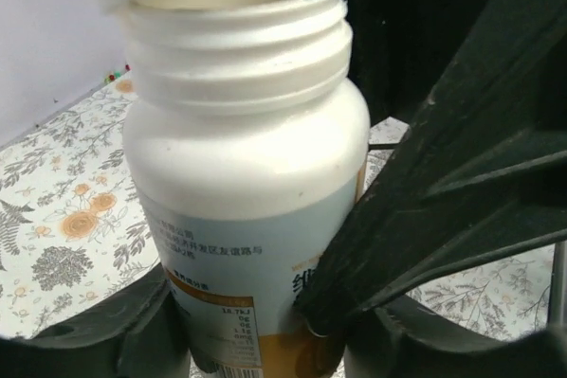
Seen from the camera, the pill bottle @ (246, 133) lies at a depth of 6.7 cm.
